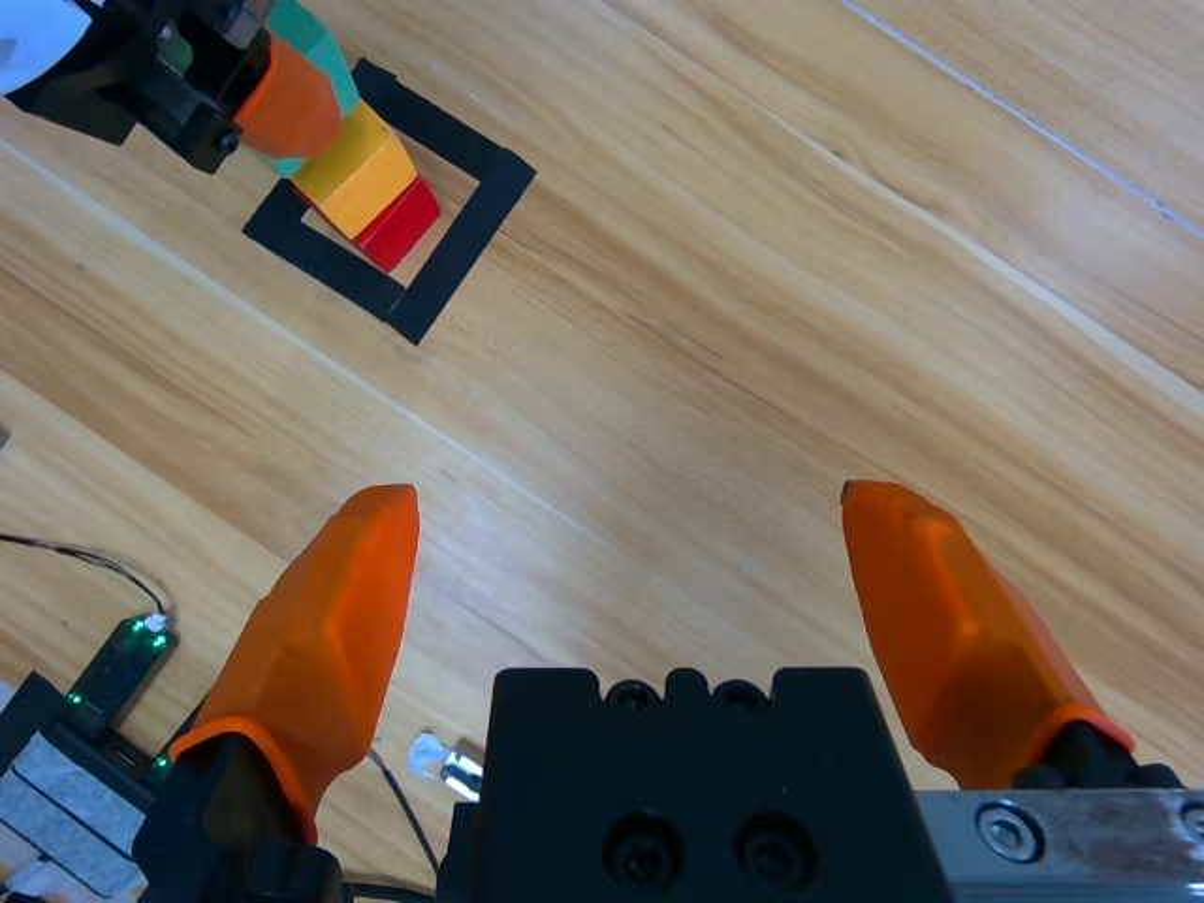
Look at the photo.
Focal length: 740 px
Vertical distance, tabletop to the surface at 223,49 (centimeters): 17.4
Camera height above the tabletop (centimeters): 35.0
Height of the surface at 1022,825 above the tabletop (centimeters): 27.5
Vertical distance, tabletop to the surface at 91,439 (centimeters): 0.0
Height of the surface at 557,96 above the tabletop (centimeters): 0.0
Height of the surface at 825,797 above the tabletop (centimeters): 27.9
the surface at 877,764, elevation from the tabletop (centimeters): 27.6
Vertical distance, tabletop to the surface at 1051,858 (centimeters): 27.8
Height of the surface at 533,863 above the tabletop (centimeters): 28.3
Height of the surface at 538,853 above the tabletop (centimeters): 28.2
